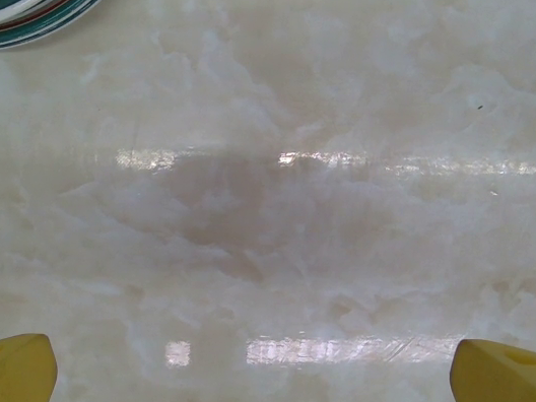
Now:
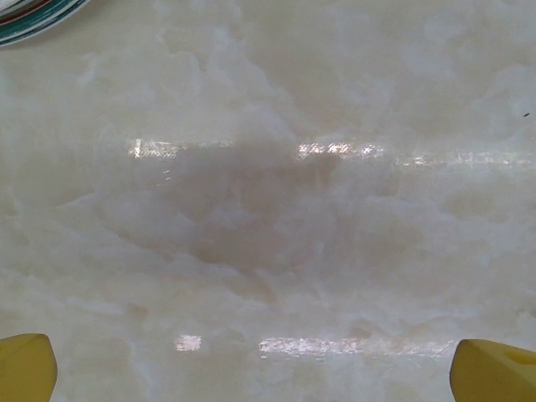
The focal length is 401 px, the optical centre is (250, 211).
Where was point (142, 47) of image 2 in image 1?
[139, 48]
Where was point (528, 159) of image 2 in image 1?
[484, 147]
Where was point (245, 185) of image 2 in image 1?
[232, 172]
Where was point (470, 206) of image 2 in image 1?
[435, 189]
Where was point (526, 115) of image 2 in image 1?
[480, 107]
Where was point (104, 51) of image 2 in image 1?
[104, 52]
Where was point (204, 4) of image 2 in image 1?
[195, 10]
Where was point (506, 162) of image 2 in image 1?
[464, 150]
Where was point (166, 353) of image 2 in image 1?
[161, 332]
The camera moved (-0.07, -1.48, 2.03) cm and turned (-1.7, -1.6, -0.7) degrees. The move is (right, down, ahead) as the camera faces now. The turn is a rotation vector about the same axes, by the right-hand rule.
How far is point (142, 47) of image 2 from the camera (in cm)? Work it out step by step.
Match in image 1: (139, 48)
Lens distortion: small
Without the rotation = (139, 48) rotated by (1.7, 1.6, 0.7) degrees = (152, 34)
Parallax in y = 34 - 47 = -13 px
Pixels from centre = 34 - 211 = -177 px
Depth = (focal length * move down - pixels from centre * move ahead) / parallax = (401 * (-1.48) - (-177) * 2.03) / (-13) = (-593.48 - (-359.31)) / (-13) = -234.17 / (-13) = 18.0 cm
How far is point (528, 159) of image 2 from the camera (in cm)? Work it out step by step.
Match in image 1: (484, 147)
Lens distortion: small
Without the rotation = (484, 147) rotated by (1.7, 1.6, 0.7) degrees = (501, 137)
Parallax in x = 501 - 528 = -27 px
Pixels from centre = 501 - 250 = 251 px
Depth = (focal length * move right - pixels from centre * move ahead) / parallax = (401 * (-0.07) - 251 * 2.03) / (-27) = (-28.07 - 509.53) / (-27) = -537.6 / (-27) = 19.9 cm
